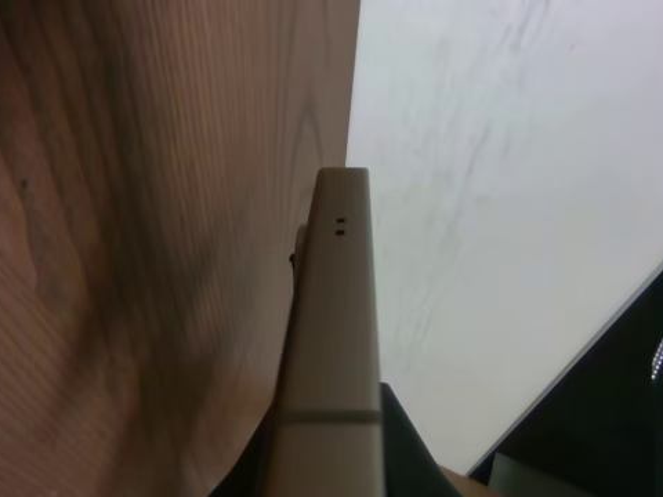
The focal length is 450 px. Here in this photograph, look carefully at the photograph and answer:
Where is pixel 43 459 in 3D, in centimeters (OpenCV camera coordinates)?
(-15.1, 11.1, 23.9)

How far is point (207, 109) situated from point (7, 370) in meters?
0.16

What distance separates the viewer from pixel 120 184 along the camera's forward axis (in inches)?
8.58

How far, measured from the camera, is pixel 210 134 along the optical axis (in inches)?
10.62

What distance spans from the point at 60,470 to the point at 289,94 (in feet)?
0.93

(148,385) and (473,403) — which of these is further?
(473,403)

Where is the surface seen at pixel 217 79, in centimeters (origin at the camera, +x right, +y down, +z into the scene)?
(-6.4, -9.6, 25.6)

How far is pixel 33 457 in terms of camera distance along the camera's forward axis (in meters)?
0.23

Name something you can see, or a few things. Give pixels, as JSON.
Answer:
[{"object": "phone", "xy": [337, 304]}]

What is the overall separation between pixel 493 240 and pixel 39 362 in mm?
441

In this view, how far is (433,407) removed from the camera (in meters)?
0.85

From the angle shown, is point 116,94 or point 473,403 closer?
point 116,94

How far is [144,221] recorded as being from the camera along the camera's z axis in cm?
24.4

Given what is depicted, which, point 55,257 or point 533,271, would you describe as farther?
point 533,271

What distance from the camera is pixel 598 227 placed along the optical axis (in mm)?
440

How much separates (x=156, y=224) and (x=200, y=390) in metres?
0.20

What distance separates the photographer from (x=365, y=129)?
478 millimetres

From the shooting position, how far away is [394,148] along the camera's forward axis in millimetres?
477
